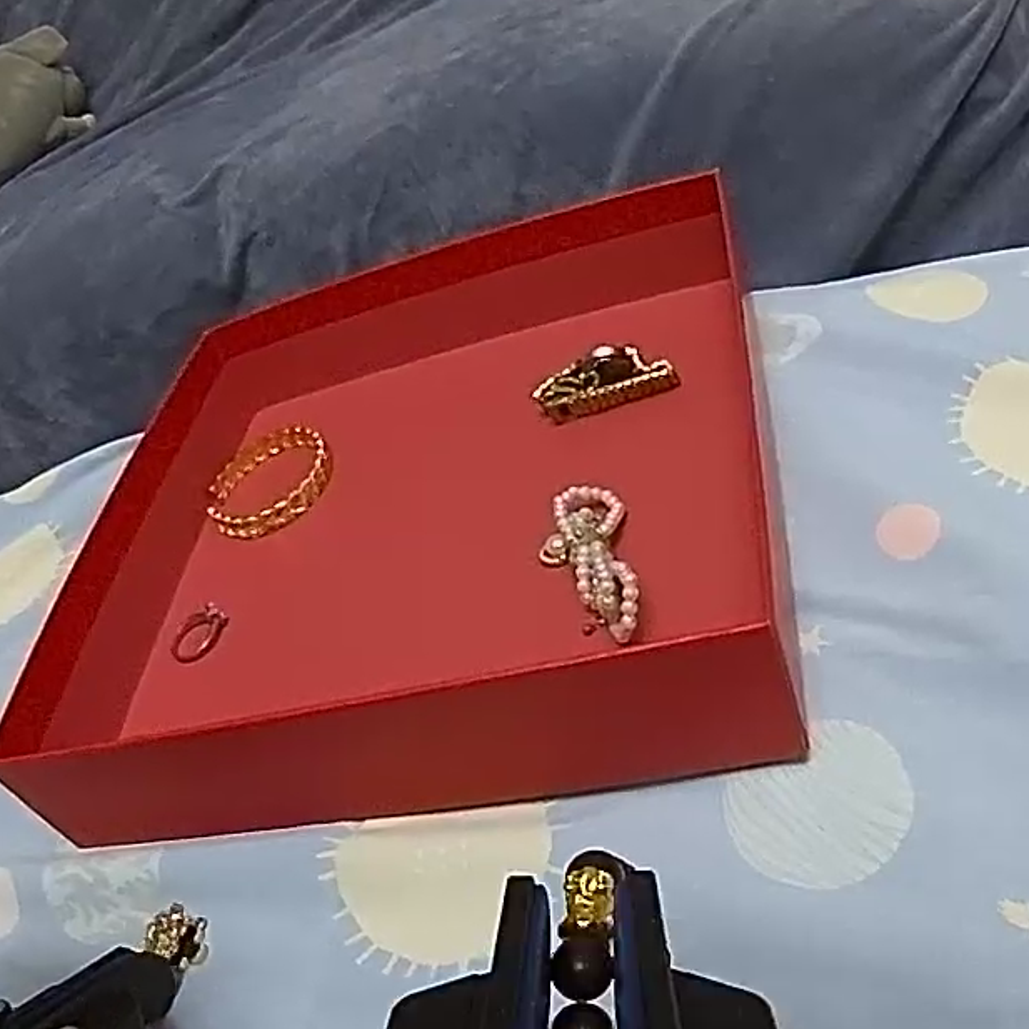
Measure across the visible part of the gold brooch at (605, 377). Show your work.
Actual size ~ 5.0 cm
Edge pixels: (534, 400), (666, 359)
Size in the image = sqrt((666 - 534)**2 + (400 - 359)**2) = 138 px
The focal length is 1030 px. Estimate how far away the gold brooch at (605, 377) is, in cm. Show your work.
Distance from the camera = focal length * actual size / size in the image = 1030 * 5.0 / 138 = 37.3 cm
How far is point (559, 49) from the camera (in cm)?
73.2
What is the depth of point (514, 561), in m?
0.330
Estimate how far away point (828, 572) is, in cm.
28.4
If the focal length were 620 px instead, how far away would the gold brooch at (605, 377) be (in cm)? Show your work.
Distance from the camera = focal length * actual size / size in the image = 620 * 5.0 / 138 = 22.5 cm
